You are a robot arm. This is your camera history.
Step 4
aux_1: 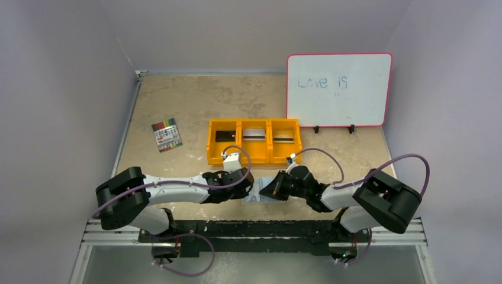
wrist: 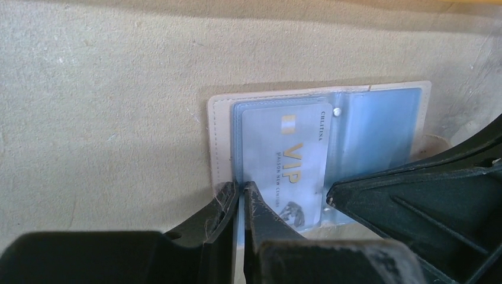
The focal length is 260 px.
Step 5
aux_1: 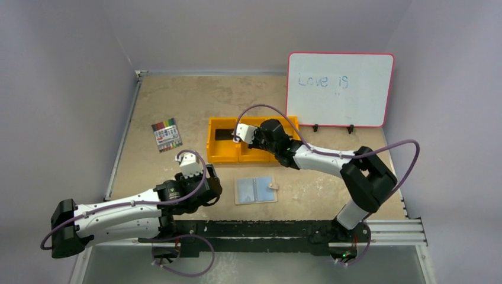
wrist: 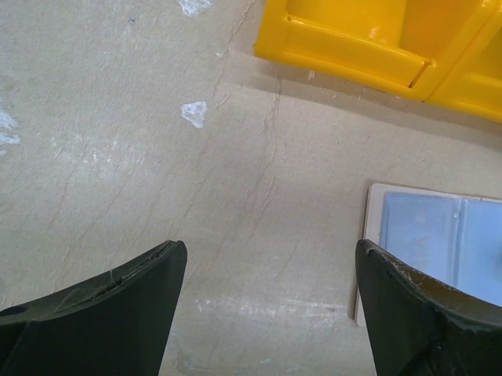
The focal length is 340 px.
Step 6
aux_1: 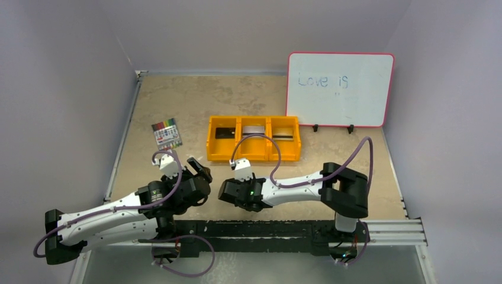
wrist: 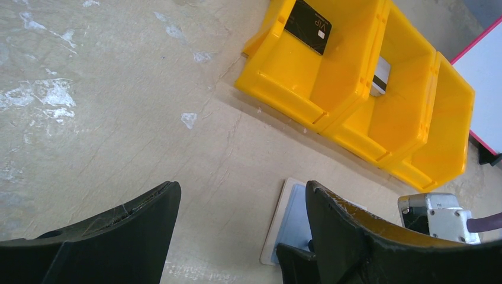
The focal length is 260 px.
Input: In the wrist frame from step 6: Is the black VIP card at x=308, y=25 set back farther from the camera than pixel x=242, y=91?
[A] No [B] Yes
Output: B
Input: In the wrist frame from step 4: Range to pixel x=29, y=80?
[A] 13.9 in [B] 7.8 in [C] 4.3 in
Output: C
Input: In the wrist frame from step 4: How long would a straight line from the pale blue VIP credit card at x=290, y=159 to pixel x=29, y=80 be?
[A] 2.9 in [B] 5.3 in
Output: B
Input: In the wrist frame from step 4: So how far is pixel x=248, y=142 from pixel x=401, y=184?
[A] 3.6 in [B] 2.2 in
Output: A
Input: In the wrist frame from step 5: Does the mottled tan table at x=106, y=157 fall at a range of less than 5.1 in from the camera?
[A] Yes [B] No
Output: B
